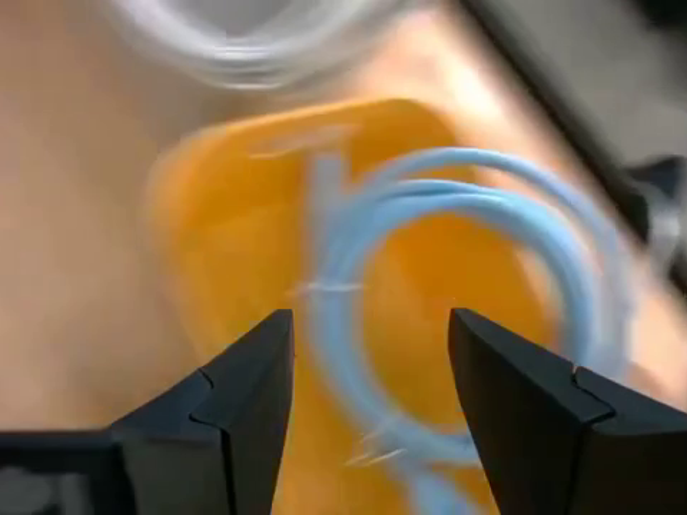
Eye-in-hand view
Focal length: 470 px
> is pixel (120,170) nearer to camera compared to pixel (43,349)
Nope.
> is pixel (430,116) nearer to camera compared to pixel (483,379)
Nope.
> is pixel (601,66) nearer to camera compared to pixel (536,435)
Nope.
